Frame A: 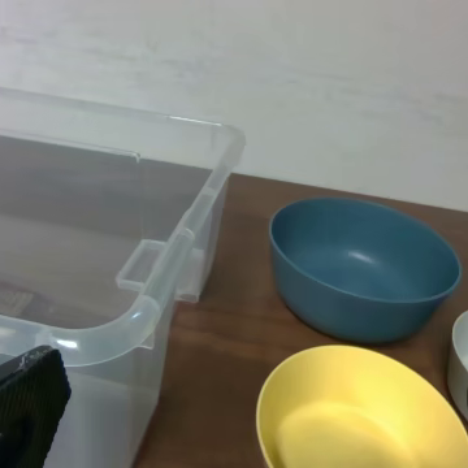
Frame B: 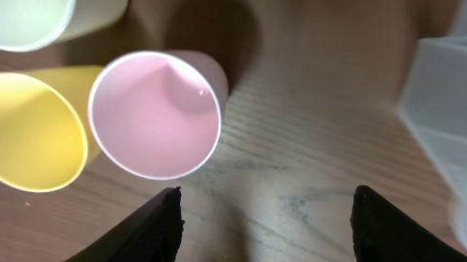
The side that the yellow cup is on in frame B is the left.
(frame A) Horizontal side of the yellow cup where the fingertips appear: left
